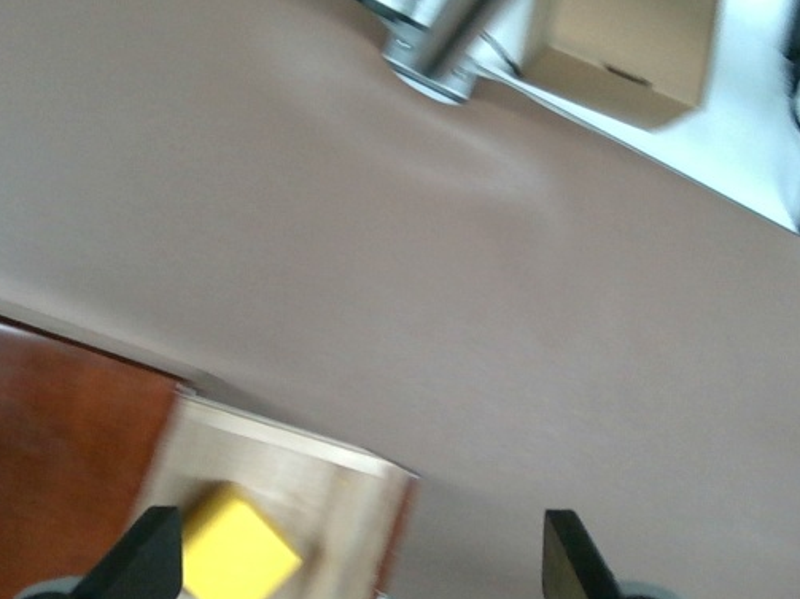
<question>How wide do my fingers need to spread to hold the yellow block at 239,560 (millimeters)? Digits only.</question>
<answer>61</answer>
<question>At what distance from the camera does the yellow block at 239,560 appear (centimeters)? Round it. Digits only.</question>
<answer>33</answer>
